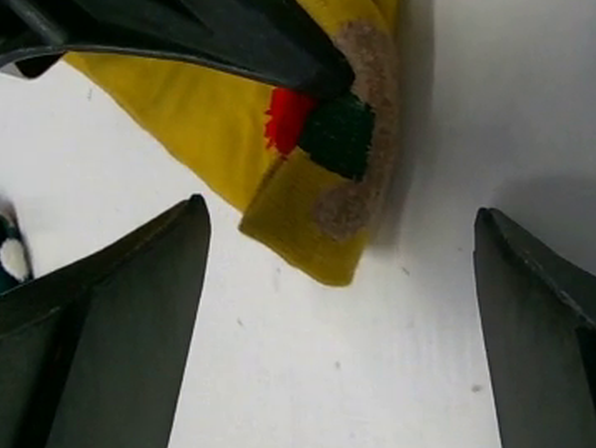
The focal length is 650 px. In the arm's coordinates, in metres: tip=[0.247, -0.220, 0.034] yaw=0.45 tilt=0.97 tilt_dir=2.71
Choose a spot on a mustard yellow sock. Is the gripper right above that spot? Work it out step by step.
Mustard yellow sock: pixel (312, 209)
Going straight down, the gripper lands at: (381, 208)
Error right in the image ≈ -0.011 m
Error up in the image ≈ 0.001 m
Image right, in the arm's axes = (cos(yaw), sin(yaw)) = (cos(0.45), sin(0.45)) = (0.900, 0.435)
Image up, in the arm's axes = (-sin(yaw), cos(yaw)) = (-0.435, 0.900)
Move = error right · image right + error up · image up = -0.011 · (0.900, 0.435) + 0.001 · (-0.435, 0.900) = (-0.010, -0.004) m
Target = tip + move = (0.247, -0.220) + (-0.010, -0.004) = (0.237, -0.224) m
Length of the move = √((-0.010)² + (-0.004)²) = 0.011 m
Lined up (within 0.02 m)? 0.011 < 0.02, so yes
